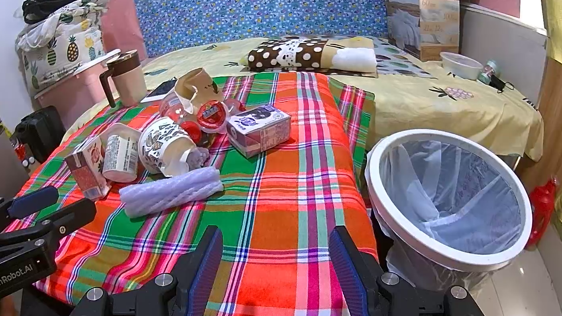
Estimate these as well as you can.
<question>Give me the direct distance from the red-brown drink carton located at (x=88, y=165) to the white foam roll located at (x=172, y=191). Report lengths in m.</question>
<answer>0.125 meters</answer>
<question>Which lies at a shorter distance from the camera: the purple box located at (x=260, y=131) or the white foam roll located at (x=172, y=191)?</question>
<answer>the white foam roll</answer>
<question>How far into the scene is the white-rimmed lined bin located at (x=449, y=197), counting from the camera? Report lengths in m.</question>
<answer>0.347 meters</answer>
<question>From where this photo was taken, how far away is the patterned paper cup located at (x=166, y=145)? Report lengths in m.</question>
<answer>0.238 meters</answer>
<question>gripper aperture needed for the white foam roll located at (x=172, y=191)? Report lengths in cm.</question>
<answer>3.0 centimeters</answer>
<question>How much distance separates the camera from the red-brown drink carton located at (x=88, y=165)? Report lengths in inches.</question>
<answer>9.3 inches</answer>
